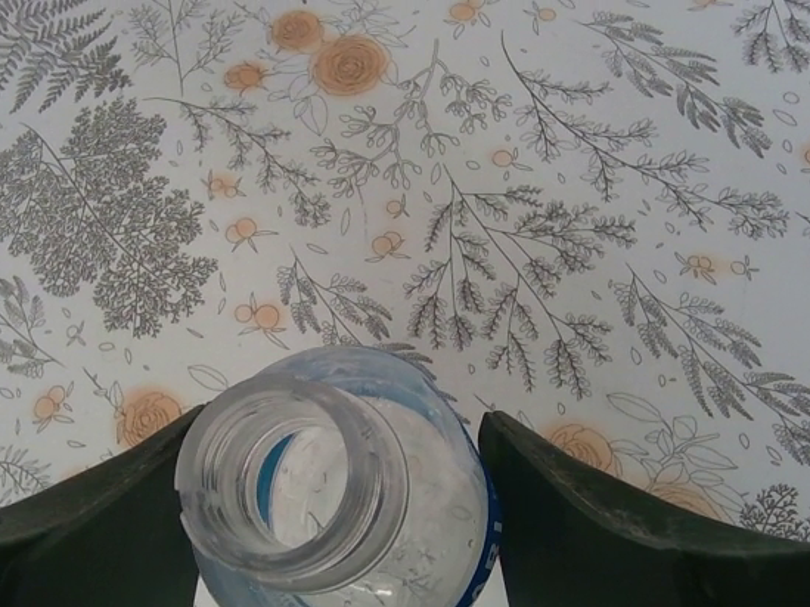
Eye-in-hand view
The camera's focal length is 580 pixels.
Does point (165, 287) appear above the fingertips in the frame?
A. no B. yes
B.
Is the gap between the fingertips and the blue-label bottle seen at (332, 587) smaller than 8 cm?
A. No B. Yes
B.
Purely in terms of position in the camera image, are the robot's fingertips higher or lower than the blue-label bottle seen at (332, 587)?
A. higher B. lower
A.
